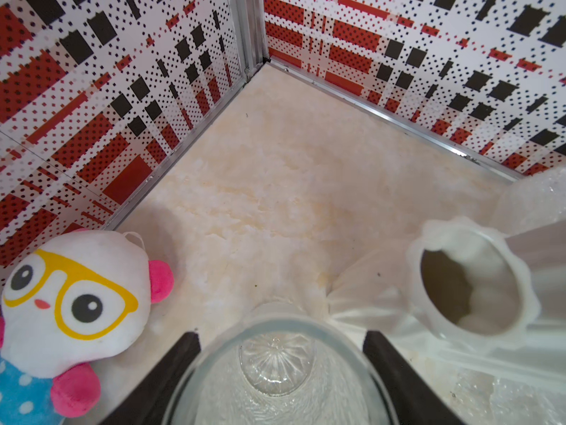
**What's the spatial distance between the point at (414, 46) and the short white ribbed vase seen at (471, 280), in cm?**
31 cm

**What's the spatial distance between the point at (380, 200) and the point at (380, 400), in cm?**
27 cm

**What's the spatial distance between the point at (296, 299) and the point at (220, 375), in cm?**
19 cm

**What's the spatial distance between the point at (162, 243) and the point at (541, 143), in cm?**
50 cm

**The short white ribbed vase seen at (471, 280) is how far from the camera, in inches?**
5 in

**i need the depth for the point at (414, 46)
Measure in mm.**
305 mm

